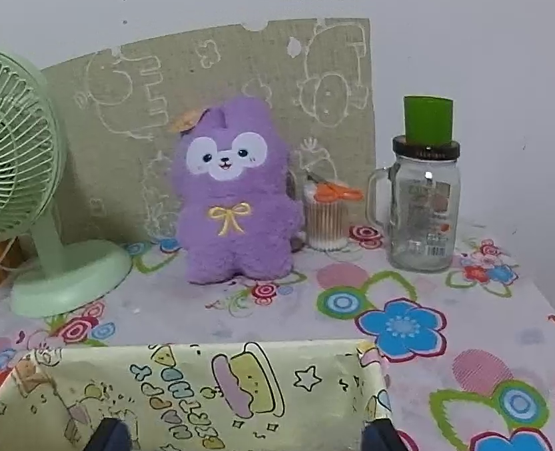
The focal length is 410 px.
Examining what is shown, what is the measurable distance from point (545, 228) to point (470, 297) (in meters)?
0.301

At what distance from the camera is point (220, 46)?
1.590 feet

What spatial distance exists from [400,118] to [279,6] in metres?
0.208

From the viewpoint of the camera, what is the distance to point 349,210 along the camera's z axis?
48.4 centimetres

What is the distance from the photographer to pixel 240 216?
42.7 cm

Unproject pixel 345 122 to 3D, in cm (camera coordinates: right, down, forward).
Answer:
(8.8, -13.6, 51.9)

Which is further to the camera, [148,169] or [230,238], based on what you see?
[148,169]

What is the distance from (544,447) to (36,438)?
32.7cm

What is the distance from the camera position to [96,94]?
50.3 cm

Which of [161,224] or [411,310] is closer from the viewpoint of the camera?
[411,310]

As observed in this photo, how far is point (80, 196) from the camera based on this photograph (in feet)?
1.830

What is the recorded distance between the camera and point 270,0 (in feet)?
1.510

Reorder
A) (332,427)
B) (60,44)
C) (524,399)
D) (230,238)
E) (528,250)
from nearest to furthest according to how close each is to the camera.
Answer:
1. (332,427)
2. (524,399)
3. (230,238)
4. (60,44)
5. (528,250)

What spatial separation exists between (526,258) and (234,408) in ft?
1.886

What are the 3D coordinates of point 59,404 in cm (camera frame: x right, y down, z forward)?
(-13.0, 10.1, 20.1)

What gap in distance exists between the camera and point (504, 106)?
1.631ft

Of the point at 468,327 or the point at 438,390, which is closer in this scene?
the point at 438,390

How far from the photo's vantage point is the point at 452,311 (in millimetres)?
364

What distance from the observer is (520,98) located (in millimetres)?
490

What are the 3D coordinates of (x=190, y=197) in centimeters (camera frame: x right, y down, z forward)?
(-9.4, -3.2, 44.6)

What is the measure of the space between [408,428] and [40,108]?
397 mm

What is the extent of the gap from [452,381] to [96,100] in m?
0.528

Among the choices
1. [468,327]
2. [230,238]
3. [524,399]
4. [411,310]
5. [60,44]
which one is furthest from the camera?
[60,44]
